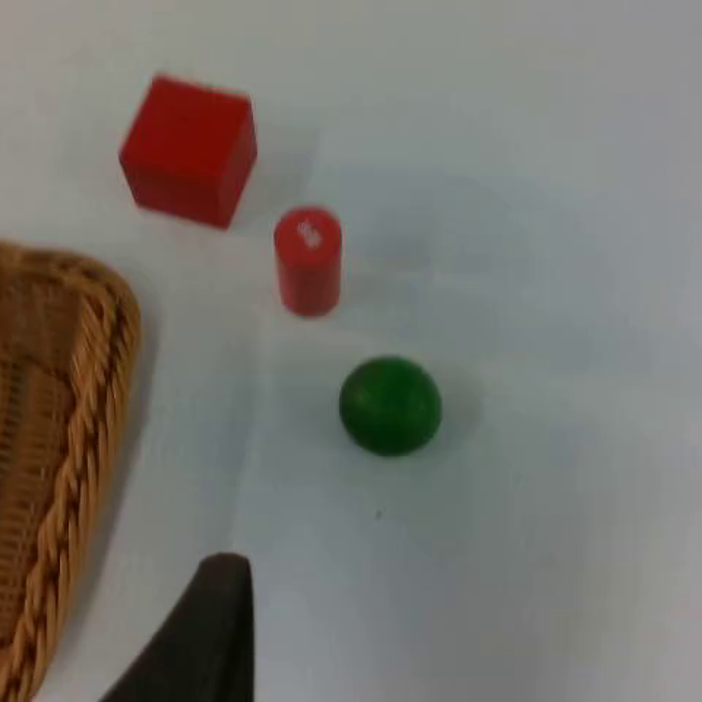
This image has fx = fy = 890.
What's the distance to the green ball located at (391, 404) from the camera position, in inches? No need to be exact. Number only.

14

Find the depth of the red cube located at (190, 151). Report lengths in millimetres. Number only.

406

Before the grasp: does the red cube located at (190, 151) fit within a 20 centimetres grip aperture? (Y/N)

Y

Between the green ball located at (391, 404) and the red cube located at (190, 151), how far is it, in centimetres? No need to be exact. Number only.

15

